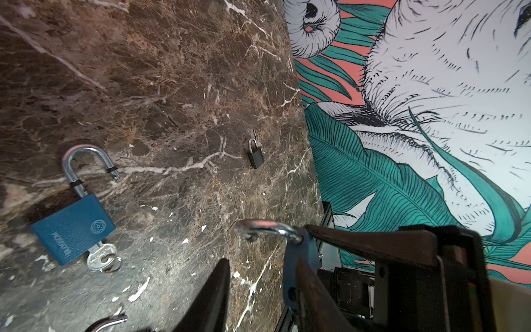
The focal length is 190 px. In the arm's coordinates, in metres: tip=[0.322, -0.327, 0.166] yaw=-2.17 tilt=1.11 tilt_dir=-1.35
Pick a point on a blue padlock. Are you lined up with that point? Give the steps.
Blue padlock: pixel (72, 231)
Going straight down, the gripper lands at: (129, 241)
Error right in the image ≈ -0.045 m
Error up in the image ≈ 0.013 m
Image right, in the arm's axes = (cos(yaw), sin(yaw)) = (cos(-2.17), sin(-2.17)) = (-0.564, -0.826)
Image up, in the arm's axes = (-sin(yaw), cos(yaw)) = (0.826, -0.564)
Move = error right · image right + error up · image up = -0.045 · (-0.564, -0.826) + 0.013 · (0.826, -0.564) = (0.036, 0.030) m
Target = tip + move = (0.322, -0.327) + (0.036, 0.030) = (0.358, -0.297) m
Distance to move = √(0.036² + 0.030²) = 0.047 m
Lined up (within 0.02 m)? 0.047 ≥ 0.02, so no
